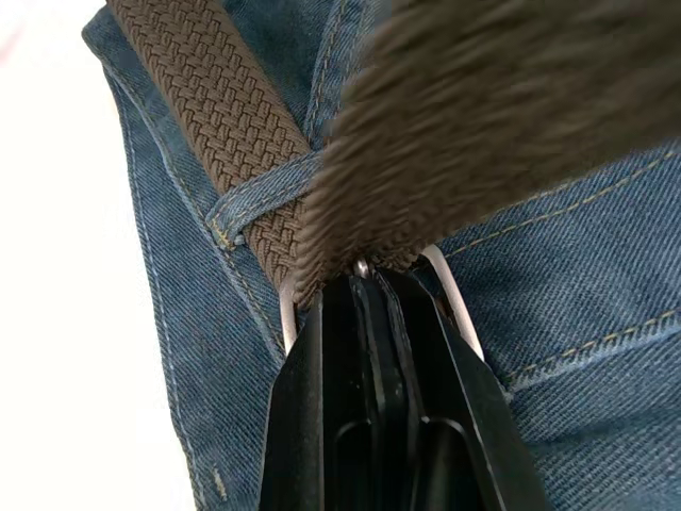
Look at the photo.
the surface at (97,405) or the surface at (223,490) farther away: the surface at (97,405)
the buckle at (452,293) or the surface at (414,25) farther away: the buckle at (452,293)
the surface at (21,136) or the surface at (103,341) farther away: the surface at (21,136)
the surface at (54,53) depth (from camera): 18.9 cm
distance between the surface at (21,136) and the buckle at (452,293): 19.1 cm
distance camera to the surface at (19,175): 16.9 cm
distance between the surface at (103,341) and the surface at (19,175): 9.1 cm
